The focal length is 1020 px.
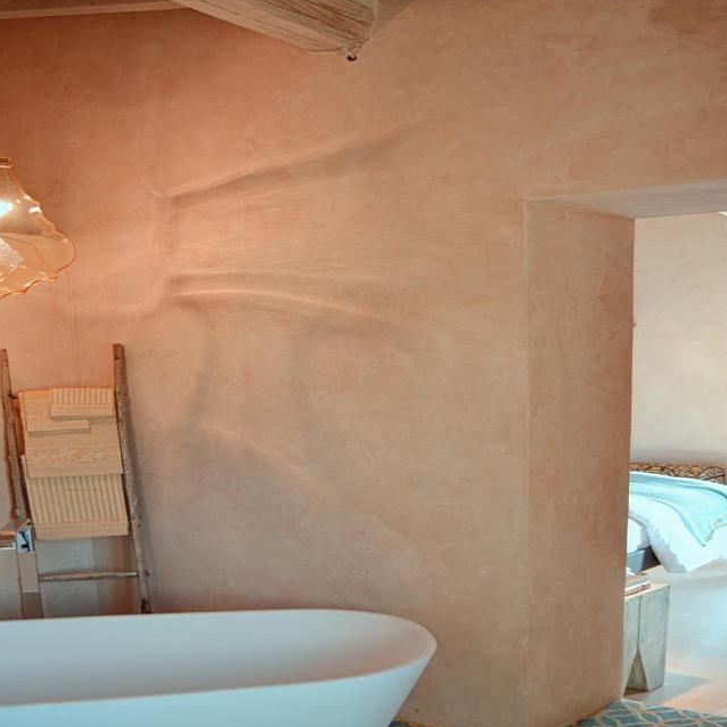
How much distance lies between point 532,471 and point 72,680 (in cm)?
156

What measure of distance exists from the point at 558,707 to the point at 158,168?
2.29 meters

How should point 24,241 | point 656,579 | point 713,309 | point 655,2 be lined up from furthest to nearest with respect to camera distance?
1. point 713,309
2. point 656,579
3. point 24,241
4. point 655,2

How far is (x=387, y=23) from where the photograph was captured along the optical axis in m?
3.17

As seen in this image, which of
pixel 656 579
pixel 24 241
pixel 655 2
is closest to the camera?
pixel 655 2

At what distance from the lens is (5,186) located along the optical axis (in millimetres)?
3219

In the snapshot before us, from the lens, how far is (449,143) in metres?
3.12

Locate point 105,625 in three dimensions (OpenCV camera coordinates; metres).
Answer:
(-0.81, 0.82, 3.18)

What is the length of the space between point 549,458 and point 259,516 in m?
1.05

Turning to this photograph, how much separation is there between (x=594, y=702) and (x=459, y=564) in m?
0.74

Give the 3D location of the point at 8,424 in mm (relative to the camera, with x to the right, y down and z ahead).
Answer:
(-1269, 218, 3629)

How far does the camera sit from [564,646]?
329 centimetres

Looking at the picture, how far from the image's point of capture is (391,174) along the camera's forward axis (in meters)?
3.22

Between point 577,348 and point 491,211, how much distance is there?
529 mm

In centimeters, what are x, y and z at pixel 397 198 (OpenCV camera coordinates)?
(11, -52, 321)

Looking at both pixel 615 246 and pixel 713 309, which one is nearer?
pixel 615 246

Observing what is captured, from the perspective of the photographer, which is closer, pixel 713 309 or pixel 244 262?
pixel 244 262

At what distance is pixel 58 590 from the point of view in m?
3.91

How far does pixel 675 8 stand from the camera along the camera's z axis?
2.79 metres

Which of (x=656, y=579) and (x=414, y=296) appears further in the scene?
(x=656, y=579)

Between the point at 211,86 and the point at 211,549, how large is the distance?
163 cm

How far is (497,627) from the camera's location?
10.4 feet

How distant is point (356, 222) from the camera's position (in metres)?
3.29
